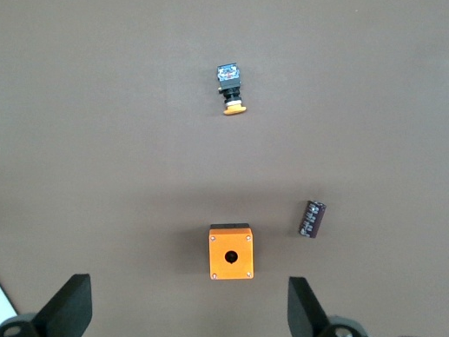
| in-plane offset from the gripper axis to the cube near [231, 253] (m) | right by 0.042; down by 0.137 |
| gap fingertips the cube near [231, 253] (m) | 0.413 |
